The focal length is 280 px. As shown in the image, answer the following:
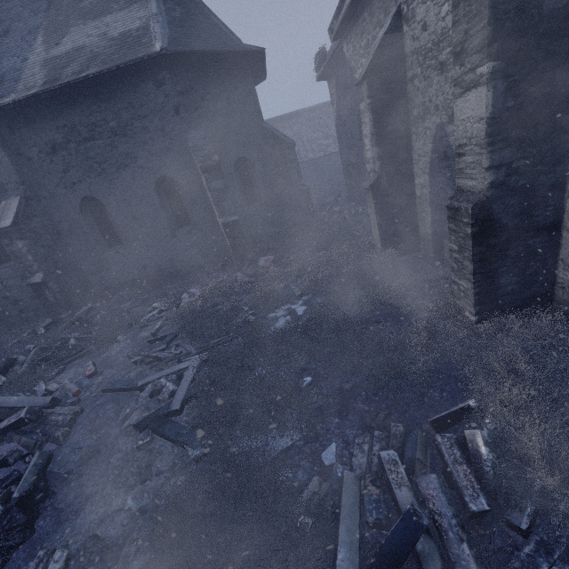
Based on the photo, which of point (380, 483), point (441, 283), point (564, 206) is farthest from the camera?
point (441, 283)

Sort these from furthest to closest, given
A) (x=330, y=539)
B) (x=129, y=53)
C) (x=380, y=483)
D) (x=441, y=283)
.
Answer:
(x=129, y=53), (x=441, y=283), (x=380, y=483), (x=330, y=539)

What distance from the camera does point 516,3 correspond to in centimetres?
296

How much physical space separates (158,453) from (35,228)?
382 inches

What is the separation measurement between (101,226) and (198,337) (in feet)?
23.4

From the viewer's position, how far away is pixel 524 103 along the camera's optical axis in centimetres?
334

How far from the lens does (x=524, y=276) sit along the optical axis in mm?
4242

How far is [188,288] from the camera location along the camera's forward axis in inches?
409

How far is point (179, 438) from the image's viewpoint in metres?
4.25

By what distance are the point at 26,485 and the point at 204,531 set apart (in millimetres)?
3348

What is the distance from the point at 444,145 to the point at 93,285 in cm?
1278

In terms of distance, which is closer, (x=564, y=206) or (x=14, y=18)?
(x=564, y=206)

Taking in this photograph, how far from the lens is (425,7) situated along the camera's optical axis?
551 cm

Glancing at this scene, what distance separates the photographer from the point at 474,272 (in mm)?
4176

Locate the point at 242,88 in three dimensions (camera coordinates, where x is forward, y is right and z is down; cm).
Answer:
(1064, -158, -733)

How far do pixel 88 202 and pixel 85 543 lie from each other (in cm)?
1058

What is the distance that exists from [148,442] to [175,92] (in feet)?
32.7

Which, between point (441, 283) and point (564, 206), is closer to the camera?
point (564, 206)

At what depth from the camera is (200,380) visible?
5.40 metres

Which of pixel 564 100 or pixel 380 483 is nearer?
pixel 380 483

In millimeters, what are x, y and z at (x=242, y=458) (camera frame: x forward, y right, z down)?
(3445, -511, 2105)

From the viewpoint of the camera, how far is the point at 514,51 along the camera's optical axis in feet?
10.3

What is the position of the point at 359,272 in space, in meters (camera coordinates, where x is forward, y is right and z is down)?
(7.66, 2.02, -0.32)
